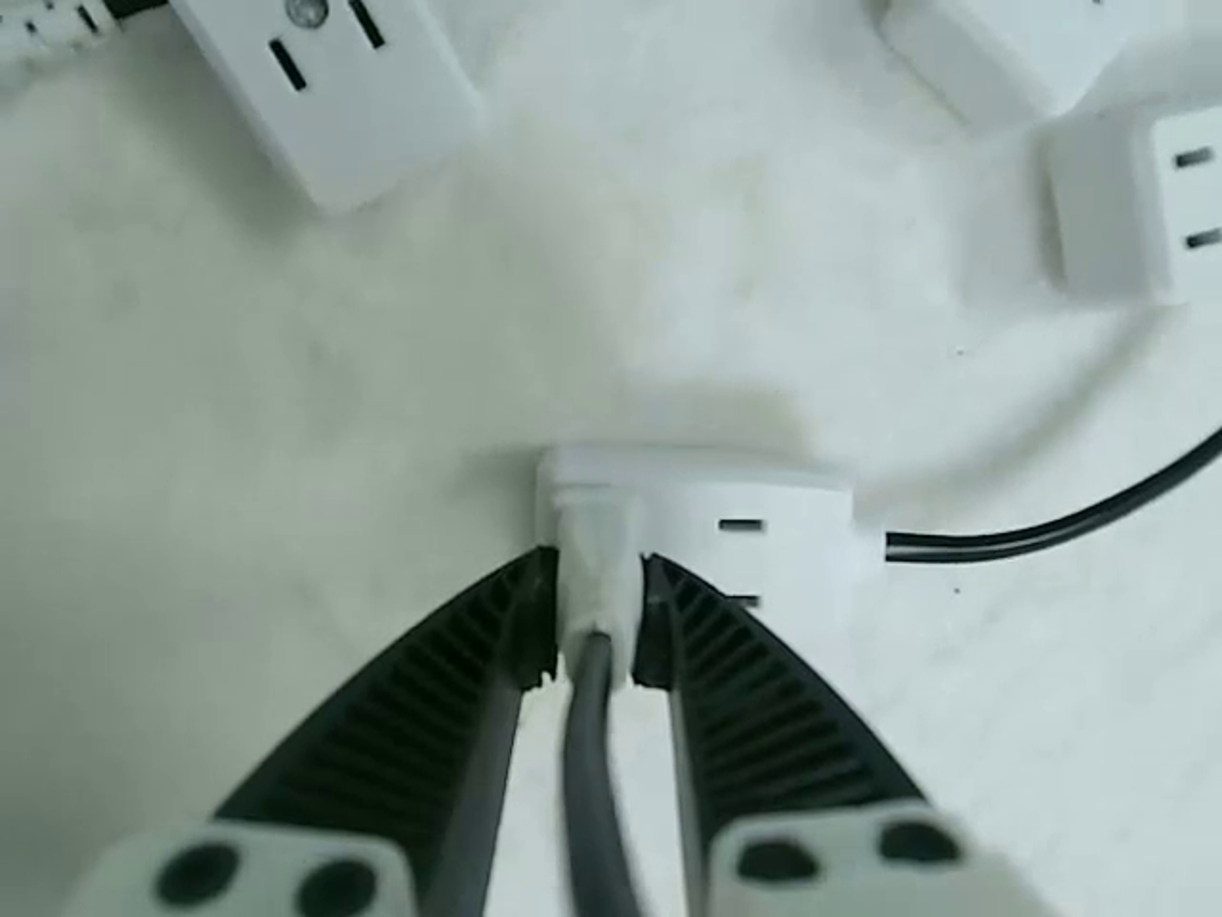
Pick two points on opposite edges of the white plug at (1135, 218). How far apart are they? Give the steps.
Actual size ≈ 3.4 cm
Opposite edges: (1135, 107), (1135, 298)
Size in the image = 298 - 107 = 191 px
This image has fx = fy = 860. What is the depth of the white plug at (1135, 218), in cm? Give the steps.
Depth = focal length · actual size / size in the image = 860 · 3.4 / 191 = 15.3 cm
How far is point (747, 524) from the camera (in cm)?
16.0
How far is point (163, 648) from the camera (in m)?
0.164
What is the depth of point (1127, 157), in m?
0.154
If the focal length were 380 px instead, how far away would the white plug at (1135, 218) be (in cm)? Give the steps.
Depth = focal length · actual size / size in the image = 380 · 3.4 / 191 = 6.8 cm
